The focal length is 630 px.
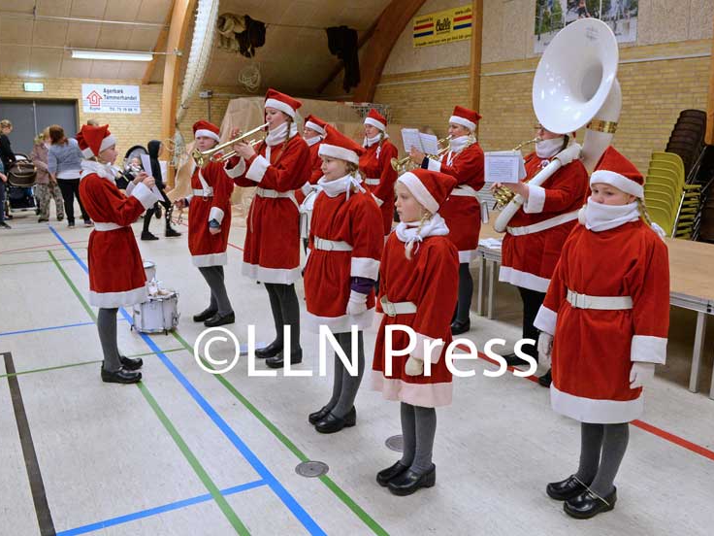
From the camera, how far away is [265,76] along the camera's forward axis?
16386mm

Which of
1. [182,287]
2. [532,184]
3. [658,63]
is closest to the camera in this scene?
[532,184]

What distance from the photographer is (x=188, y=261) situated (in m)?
7.84

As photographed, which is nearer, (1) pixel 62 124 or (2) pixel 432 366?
(2) pixel 432 366

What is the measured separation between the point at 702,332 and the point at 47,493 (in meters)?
3.78

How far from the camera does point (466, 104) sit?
1279 centimetres

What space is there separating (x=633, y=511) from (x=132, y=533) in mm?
2158

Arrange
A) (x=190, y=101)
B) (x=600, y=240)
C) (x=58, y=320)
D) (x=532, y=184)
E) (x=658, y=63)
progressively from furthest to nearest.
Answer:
(x=190, y=101) > (x=658, y=63) > (x=58, y=320) > (x=532, y=184) > (x=600, y=240)

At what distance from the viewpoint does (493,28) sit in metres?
12.0

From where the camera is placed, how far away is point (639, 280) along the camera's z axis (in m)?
2.42

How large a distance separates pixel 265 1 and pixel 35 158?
610cm

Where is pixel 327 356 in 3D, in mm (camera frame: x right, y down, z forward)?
(-219, 656, 4641)

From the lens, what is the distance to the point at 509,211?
13.2 feet

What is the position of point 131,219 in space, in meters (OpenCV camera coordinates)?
(-1.37, -0.29, 3.80)

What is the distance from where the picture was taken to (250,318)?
18.3ft

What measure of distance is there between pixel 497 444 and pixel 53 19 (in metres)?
13.5

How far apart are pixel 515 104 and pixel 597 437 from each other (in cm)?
990

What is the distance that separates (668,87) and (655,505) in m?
8.00

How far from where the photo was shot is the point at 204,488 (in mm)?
2914

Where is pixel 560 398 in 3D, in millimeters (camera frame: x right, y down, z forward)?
(849, 545, 2647)

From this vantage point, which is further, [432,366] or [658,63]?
[658,63]

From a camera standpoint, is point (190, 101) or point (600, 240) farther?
point (190, 101)

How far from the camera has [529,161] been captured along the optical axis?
432 centimetres
